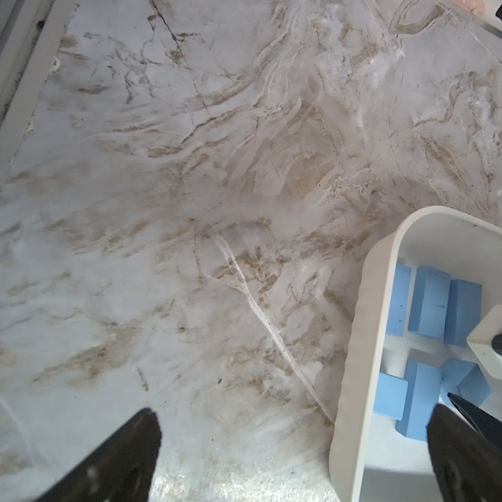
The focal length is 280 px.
Prompt: Which direction on screen, down or up, brings the white tray @ [380, 466] to the blue block @ [430, 295]?
Response: up

Prompt: Is the blue block @ [430, 295] slimmer than 6.9 centimetres? Yes or no?
Response: yes

Prompt: State which way the blue block @ [430, 295] must move sideways for it to be horizontally centred in the photo.
Response: left

